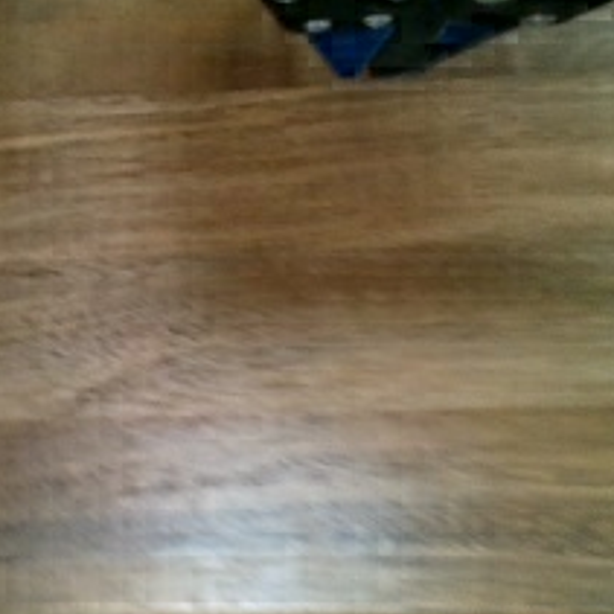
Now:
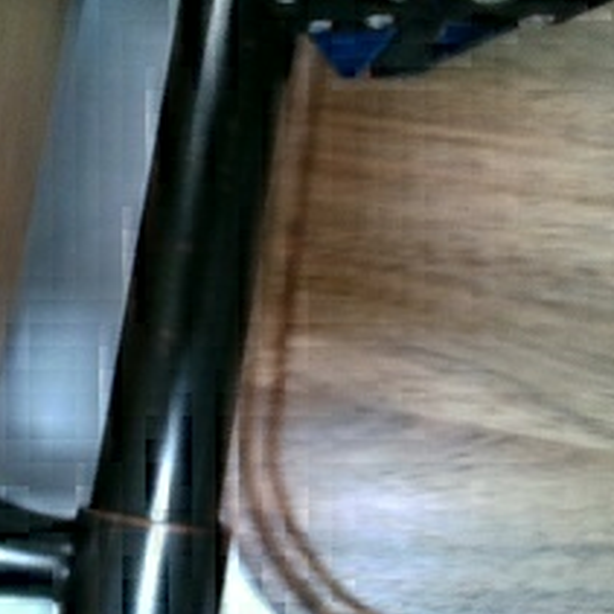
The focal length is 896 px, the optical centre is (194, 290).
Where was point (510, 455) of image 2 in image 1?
out of view
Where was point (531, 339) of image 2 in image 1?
out of view
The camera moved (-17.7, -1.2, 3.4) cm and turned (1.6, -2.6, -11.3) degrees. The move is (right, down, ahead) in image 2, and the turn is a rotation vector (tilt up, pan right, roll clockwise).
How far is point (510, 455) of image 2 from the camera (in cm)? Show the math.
Match in image 1: out of view, so can't triangulate
Depth ≈ 20.6 cm
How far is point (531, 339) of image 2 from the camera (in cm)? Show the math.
Match in image 1: out of view, so can't triangulate
Depth ≈ 21.1 cm
